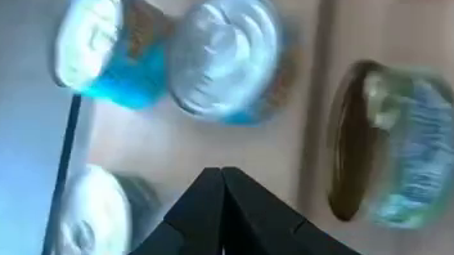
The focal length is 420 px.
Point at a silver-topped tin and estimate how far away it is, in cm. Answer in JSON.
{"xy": [230, 71], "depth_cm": 25.0}
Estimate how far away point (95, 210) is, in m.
0.30
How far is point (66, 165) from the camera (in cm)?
193.2
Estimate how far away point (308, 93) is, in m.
0.26
